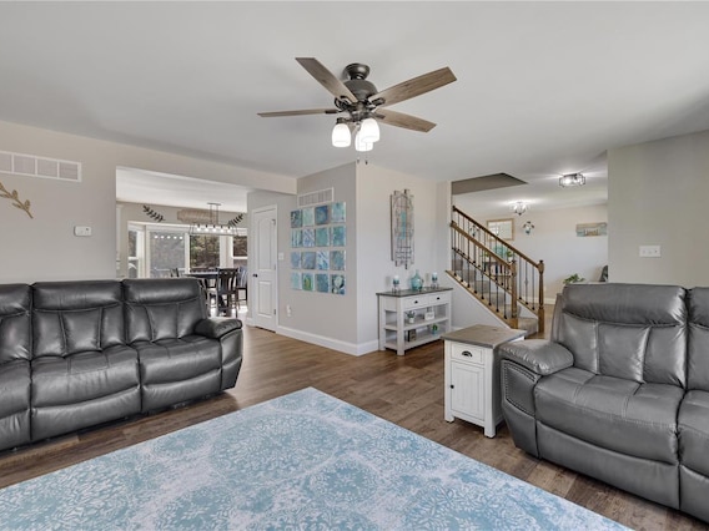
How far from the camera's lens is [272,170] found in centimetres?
488

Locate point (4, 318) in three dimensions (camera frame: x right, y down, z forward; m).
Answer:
(-2.68, 0.41, 2.68)

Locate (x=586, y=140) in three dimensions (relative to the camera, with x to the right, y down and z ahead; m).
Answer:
(2.46, -1.33, 3.69)

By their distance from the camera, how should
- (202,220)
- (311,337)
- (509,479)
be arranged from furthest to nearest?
1. (202,220)
2. (311,337)
3. (509,479)

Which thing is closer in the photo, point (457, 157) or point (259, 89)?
point (259, 89)

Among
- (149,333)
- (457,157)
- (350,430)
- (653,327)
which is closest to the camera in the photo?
(350,430)

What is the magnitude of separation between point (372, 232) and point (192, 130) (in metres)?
2.44

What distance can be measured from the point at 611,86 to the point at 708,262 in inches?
91.1

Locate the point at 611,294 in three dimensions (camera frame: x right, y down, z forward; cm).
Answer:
(175, 20, 237)

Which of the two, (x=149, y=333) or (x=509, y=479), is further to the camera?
(x=149, y=333)

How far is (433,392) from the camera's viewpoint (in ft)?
10.7

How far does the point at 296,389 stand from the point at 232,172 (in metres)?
2.98

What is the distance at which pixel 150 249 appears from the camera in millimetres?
8386

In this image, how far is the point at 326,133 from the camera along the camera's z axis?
344 centimetres

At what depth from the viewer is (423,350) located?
15.3 feet

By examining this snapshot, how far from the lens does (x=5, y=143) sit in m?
3.18

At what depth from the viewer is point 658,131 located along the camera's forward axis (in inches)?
135

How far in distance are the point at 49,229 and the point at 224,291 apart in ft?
11.8

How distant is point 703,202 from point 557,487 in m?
3.43

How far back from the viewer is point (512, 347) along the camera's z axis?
227 centimetres

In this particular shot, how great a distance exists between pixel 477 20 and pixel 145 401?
134 inches

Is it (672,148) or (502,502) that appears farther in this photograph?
(672,148)

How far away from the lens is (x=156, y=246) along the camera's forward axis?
8.53m
